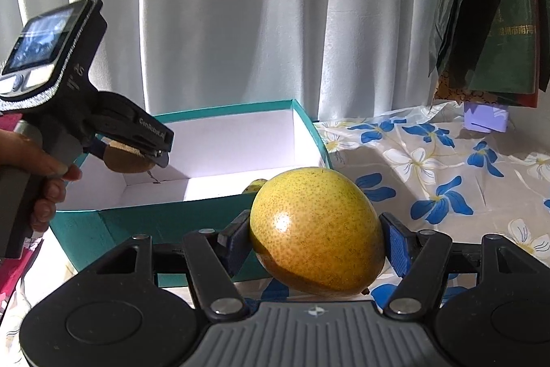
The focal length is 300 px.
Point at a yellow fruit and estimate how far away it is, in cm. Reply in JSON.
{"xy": [317, 237], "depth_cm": 10.3}
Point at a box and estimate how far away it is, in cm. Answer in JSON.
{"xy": [225, 147], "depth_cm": 42.6}
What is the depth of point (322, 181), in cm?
11.6
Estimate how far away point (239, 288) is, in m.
0.268
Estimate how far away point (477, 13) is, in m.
0.339
